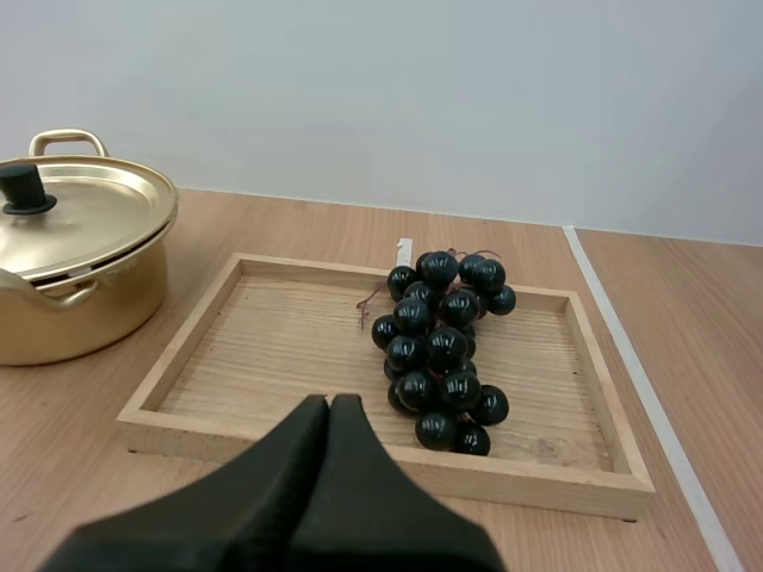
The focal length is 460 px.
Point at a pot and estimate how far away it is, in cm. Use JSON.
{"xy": [86, 221], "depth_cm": 28.0}
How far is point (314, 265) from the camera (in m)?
0.35
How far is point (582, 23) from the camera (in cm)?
36.9
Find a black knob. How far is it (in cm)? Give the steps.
Position in the image: (22, 187)
Edge pixels: (28, 163), (28, 213)
Apparent size = 213 − 163 = 50 px
Actual size ≈ 2.9 cm
Depth = focal length × actual size / apparent size = 460 × 2.9 / 50 = 26.7 cm
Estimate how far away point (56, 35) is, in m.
0.41
